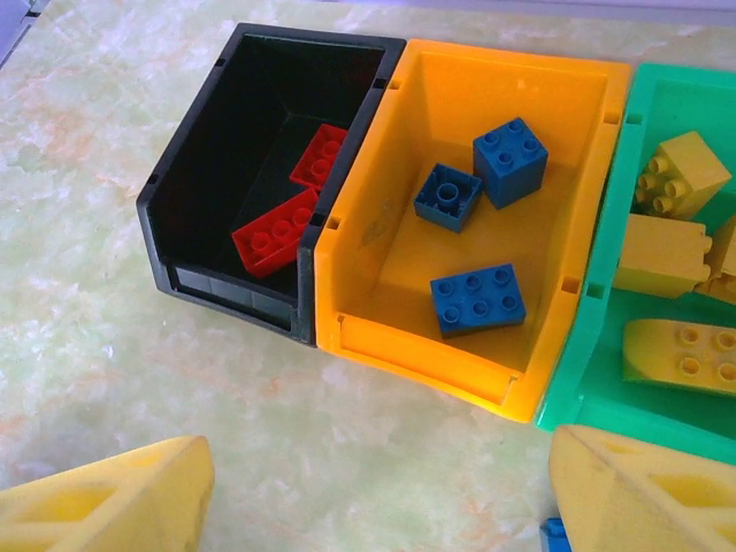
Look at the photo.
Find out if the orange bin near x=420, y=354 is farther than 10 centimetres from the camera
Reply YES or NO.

YES

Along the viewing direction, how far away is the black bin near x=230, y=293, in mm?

That's 271 millimetres.

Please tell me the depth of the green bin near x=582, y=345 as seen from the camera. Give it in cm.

I'd estimate 18.5 centimetres.

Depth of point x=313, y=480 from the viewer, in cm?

26.0 centimetres, roughly.

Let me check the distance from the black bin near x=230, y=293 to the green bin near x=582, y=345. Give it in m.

They're about 0.194 metres apart.

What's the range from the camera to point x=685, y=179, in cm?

Somewhere near 22.3 centimetres.

